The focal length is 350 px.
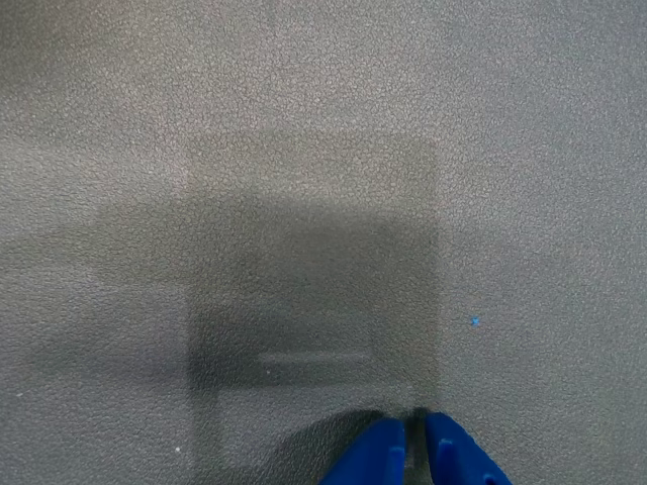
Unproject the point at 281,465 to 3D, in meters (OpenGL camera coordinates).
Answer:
(-0.009, -0.049, -0.079)

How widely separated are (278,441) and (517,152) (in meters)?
0.086

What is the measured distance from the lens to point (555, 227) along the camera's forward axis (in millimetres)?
83

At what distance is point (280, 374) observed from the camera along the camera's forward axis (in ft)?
0.258

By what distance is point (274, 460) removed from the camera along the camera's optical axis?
0.079 m

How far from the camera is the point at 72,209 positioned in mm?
75

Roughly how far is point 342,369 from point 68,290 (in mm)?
62

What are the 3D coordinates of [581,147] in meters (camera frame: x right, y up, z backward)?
(0.062, 0.024, -0.083)

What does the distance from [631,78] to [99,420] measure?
0.484ft

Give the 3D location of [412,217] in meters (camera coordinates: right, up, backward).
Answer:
(0.021, 0.007, -0.080)

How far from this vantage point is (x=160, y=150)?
76 mm

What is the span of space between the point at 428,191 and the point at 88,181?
7.4 centimetres

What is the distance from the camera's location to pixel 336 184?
7.9 cm

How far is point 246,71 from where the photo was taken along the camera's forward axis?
3.04 inches

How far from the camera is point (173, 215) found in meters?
0.076

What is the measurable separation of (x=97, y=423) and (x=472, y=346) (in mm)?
85

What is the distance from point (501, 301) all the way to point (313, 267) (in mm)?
45

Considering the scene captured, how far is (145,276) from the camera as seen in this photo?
0.076m
